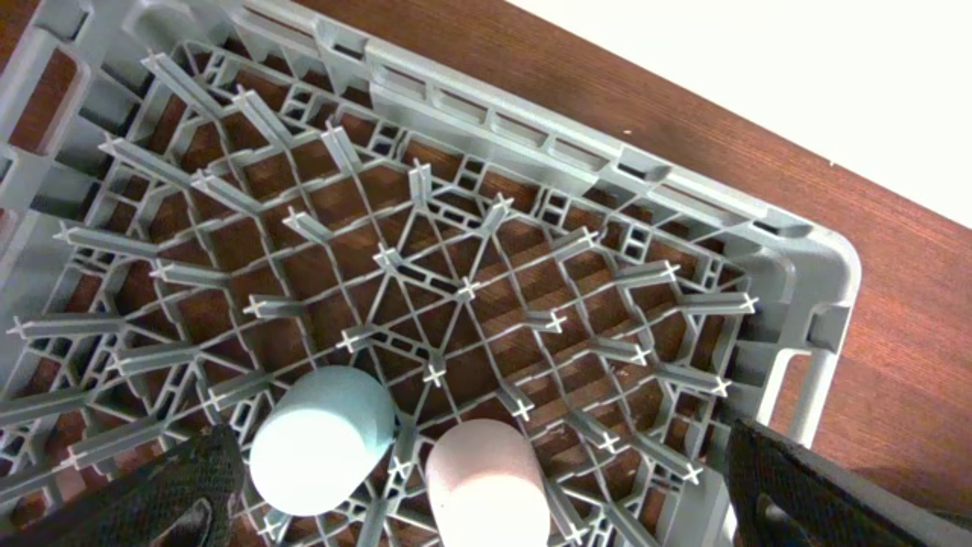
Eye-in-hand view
- If I poke the left side of the pink cup seen at (488, 499), as seen in the image, does it move closer to the light-blue cup seen at (325, 433)?
- no
- A puck slides from the light-blue cup seen at (325, 433) horizontally toward the right border of the image. Will it go over the image's central vertical line?
- yes
